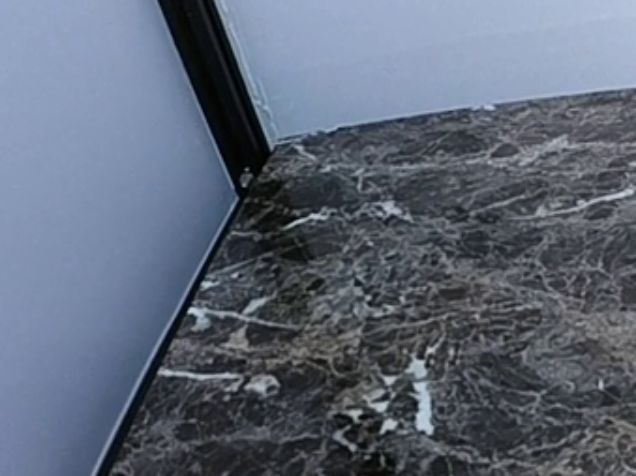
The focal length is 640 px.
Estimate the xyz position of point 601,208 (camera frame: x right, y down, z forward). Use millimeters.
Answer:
(139, -15, 296)

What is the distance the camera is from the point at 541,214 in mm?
309

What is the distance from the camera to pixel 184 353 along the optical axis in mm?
308

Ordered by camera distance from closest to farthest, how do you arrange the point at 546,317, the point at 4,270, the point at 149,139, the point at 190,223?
the point at 546,317, the point at 4,270, the point at 149,139, the point at 190,223

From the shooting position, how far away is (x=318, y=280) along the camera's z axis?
32.1 cm

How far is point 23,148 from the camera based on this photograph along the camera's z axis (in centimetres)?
29.8

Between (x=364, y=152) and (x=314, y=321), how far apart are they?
0.519 ft

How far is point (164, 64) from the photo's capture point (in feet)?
1.438

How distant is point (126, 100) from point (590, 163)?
280mm

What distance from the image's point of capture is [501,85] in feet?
1.453

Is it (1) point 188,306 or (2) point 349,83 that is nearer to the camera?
(1) point 188,306

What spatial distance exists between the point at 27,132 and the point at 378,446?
0.741ft

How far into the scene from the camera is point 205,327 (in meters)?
0.319

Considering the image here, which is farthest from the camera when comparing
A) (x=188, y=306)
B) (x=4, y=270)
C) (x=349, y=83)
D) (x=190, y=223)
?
(x=349, y=83)

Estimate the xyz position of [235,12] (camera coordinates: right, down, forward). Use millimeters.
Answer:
(-63, -169, 462)

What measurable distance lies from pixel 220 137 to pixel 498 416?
1.102 ft

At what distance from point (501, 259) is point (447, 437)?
102 millimetres

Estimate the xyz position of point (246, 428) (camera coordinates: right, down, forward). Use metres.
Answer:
(-0.030, 0.077, 0.254)

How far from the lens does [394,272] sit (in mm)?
308

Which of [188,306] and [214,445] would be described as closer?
[214,445]

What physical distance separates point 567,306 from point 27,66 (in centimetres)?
28.6

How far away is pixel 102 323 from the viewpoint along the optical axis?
331 mm

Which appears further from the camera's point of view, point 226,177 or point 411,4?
point 226,177
